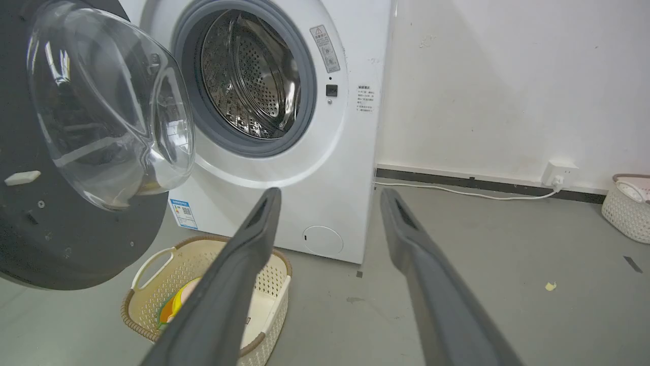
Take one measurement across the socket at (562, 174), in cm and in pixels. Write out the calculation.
Physical span ≈ 11.3 cm
Opposite edges: (544, 172), (576, 177)
Span in pixels = √((576 − 544)² + (177 − 172)²) = 32 px
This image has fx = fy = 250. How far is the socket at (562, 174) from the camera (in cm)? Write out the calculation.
Depth = focal length × physical span ÷ span in pixels = 250 × 11.3 ÷ 32 = 88.3 cm
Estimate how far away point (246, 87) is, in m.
0.879
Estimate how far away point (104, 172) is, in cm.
29.1
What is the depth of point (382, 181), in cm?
111.7
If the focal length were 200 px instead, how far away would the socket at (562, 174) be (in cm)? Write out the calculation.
Depth = focal length × physical span ÷ span in pixels = 200 × 11.3 ÷ 32 = 70.6 cm
